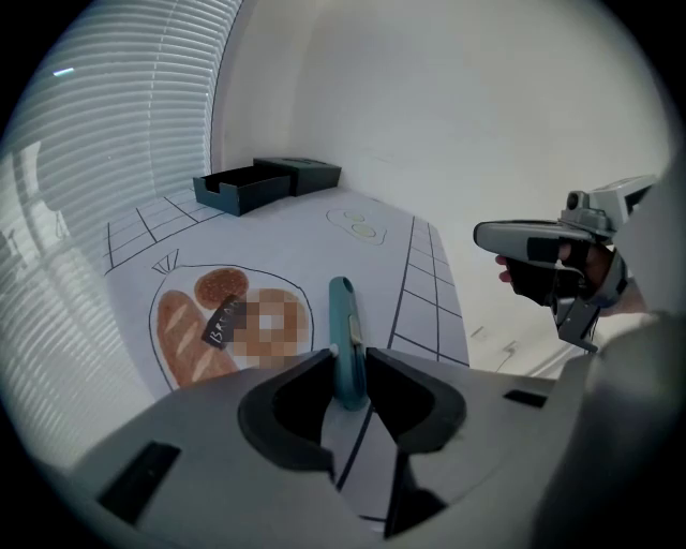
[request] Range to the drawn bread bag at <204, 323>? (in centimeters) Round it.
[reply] About 10cm.
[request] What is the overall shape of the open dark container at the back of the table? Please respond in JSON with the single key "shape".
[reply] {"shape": "rectangular"}
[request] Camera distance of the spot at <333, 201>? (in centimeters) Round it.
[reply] About 38cm.
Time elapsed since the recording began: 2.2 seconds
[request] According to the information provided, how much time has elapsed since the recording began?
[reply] 2.2 seconds
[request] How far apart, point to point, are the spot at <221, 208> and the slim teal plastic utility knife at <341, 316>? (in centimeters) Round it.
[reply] About 27cm.
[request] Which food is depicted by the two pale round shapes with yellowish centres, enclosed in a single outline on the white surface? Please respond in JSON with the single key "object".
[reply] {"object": "fried eggs"}
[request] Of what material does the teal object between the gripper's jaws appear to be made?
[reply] It appears to be made mainly of plastic.
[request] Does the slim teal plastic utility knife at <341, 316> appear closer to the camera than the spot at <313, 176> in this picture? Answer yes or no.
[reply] Yes.
